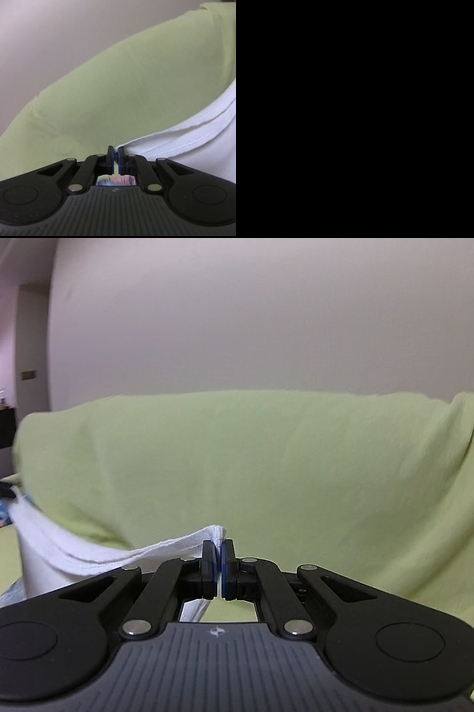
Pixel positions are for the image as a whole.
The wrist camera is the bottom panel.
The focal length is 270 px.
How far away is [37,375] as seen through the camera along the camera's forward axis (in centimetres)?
199.2

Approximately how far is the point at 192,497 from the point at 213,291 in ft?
1.98

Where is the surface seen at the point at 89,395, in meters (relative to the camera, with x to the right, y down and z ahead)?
(-0.650, -0.361, 1.050)

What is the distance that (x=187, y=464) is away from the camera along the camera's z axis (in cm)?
52.1

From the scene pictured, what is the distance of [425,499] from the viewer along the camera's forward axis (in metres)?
0.32

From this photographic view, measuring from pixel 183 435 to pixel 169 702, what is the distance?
514 mm

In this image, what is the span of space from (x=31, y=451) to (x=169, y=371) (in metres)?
0.78

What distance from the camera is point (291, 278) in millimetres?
555

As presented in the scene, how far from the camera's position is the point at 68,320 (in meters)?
1.06

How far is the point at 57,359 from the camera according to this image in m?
1.18

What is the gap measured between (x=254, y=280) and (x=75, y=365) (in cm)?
96.0

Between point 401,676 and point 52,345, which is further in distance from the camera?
point 52,345

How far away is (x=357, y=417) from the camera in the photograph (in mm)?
375

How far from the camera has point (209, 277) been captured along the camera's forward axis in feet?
2.17

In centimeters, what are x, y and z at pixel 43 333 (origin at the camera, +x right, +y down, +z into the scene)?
(-184.6, -141.1, 188.3)

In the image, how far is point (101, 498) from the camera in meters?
0.73

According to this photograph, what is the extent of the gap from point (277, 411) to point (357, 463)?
15.9 cm

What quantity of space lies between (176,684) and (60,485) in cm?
104.0

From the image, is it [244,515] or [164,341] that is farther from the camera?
[164,341]

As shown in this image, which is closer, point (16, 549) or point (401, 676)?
point (401, 676)

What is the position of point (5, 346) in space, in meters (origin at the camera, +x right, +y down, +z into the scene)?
(-2.323, -1.360, 1.777)

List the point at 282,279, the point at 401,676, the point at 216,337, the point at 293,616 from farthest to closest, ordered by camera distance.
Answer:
the point at 216,337 > the point at 282,279 > the point at 293,616 > the point at 401,676

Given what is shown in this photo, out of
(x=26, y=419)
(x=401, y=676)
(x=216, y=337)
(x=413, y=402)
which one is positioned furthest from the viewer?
(x=26, y=419)
